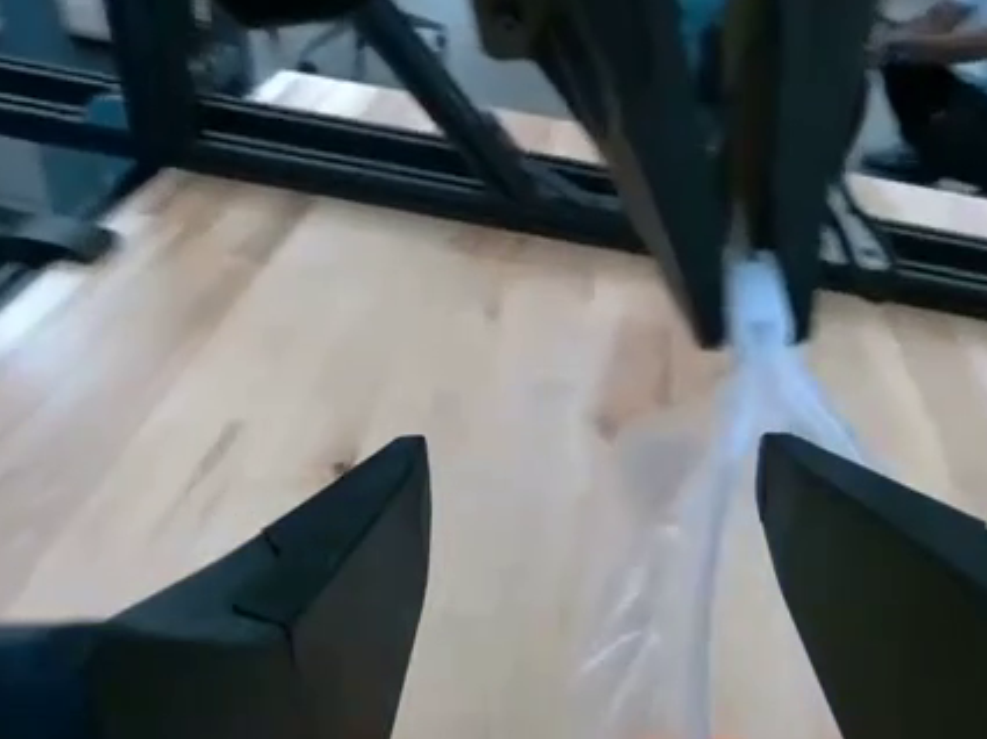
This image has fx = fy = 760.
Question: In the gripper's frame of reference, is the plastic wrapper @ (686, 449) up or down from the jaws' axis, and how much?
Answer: down by 0.103 meters

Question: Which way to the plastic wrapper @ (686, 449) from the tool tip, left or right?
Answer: right

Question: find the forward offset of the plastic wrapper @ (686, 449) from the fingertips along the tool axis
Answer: roughly 0.206 meters

